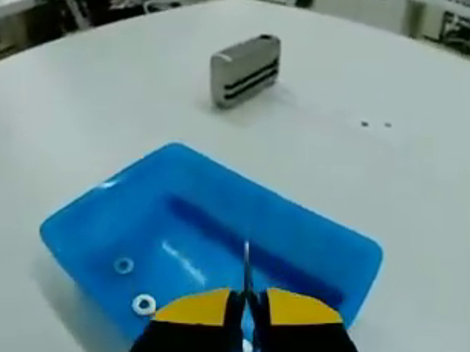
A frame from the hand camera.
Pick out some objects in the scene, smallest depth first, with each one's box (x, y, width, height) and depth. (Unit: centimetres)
1. white ring: [131, 294, 25, 23], 17.7 cm
2. silver metal box: [211, 35, 70, 73], 37.6 cm

